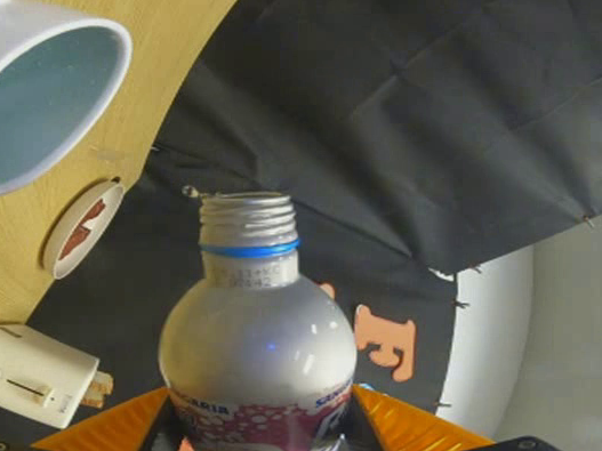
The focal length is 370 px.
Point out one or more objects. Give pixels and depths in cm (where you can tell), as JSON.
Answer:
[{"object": "round disc", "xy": [82, 227]}, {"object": "bottle", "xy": [257, 368], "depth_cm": 9.3}]

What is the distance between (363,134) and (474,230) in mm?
492

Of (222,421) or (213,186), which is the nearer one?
(222,421)

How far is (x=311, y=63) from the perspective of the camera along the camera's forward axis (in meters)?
0.721

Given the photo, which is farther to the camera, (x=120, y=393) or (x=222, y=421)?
(x=120, y=393)

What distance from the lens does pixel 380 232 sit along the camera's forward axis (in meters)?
1.105

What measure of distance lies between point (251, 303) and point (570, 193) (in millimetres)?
1120

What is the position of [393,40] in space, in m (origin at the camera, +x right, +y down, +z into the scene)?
(0.196, -0.429, 0.654)

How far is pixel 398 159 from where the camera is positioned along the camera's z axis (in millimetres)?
896

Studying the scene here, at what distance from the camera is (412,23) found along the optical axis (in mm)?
615

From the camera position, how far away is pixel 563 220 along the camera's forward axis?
3.129ft

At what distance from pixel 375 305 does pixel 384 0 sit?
37.81 inches

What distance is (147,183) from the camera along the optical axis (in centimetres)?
94.1

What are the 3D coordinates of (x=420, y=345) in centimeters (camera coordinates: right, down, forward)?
(42.1, 45.6, 117.3)

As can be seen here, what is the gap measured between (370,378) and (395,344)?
0.527ft

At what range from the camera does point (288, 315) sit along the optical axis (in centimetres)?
10.1

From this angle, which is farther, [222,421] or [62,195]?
[62,195]

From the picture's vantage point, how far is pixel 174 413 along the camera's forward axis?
117 millimetres
